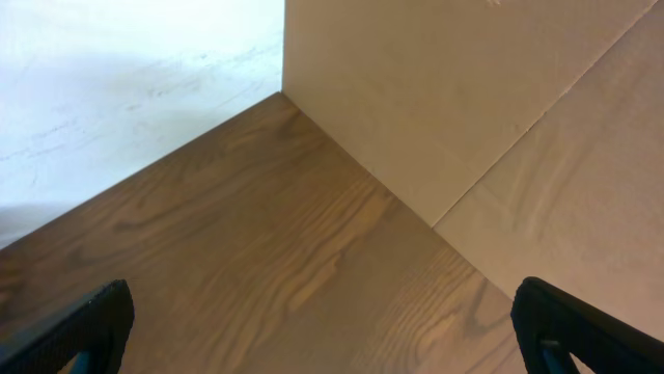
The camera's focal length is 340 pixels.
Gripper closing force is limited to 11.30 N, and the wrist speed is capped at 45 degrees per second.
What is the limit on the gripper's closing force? The closing force is limited to 11.30 N.
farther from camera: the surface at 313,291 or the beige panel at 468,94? surface at 313,291
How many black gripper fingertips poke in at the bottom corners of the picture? There are two black gripper fingertips.
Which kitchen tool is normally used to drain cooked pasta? A colander.
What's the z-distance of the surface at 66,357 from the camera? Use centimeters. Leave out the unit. 6.9
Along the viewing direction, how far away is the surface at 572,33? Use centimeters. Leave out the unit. 28.7
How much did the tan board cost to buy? Can't tell from the photo.
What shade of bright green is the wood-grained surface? It's brown, not green.
